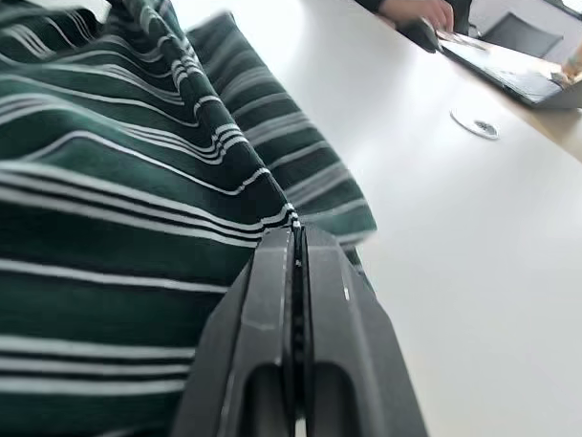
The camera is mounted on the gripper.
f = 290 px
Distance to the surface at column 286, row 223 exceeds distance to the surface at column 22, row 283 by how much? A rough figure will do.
35 millimetres.
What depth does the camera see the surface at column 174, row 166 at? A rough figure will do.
109 millimetres.
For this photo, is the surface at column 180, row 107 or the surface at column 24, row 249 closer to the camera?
The surface at column 24, row 249.
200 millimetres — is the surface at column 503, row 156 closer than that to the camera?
No.
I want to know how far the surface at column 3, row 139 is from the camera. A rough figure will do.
86 millimetres.
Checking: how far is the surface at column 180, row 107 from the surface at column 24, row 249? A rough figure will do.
90 millimetres.
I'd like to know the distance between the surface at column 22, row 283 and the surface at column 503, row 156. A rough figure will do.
364 millimetres.
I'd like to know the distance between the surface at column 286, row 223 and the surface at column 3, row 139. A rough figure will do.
90 millimetres.
